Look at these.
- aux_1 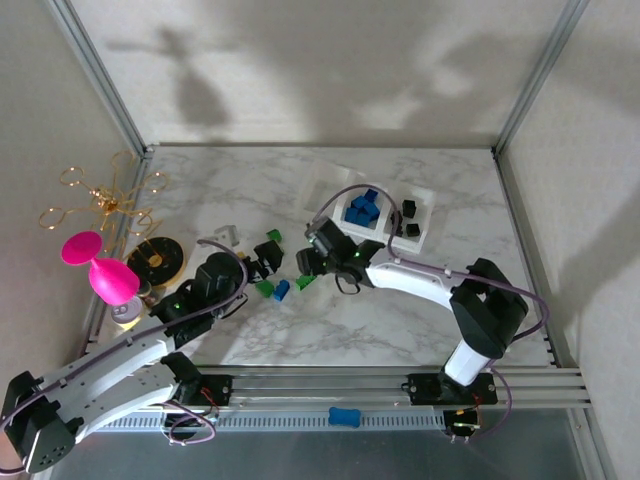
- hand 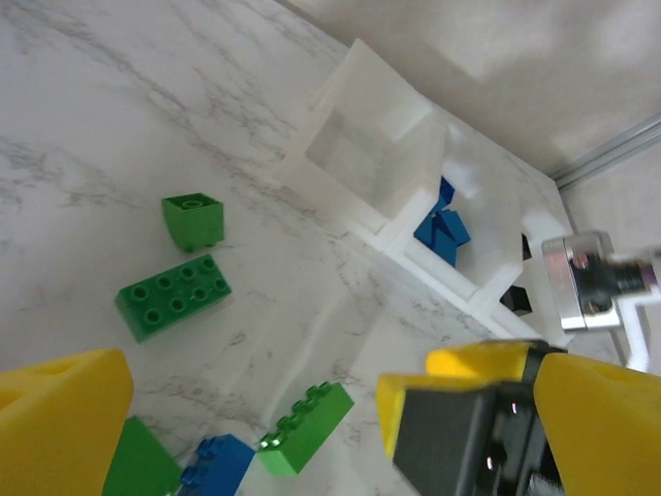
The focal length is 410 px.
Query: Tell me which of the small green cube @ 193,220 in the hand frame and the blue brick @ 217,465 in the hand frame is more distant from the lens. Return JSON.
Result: {"value": "small green cube"}
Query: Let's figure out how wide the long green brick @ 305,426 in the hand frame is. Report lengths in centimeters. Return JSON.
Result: {"value_cm": 2.6}
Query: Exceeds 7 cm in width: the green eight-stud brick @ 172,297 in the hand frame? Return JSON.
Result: {"value": false}
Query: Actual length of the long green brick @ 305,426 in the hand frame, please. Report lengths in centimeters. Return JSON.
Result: {"value_cm": 6.9}
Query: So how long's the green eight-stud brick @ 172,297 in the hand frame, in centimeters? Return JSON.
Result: {"value_cm": 6.6}
